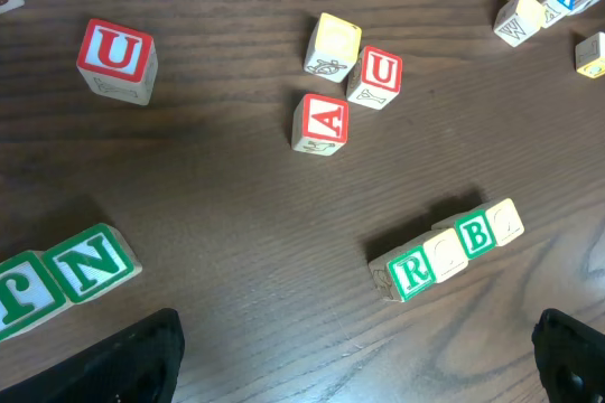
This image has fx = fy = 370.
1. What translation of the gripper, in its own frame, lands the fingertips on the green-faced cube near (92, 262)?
Left: 12.6 centimeters; down: 3.0 centimeters; forward: 7.2 centimeters.
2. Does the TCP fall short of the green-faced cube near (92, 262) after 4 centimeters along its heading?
Yes.
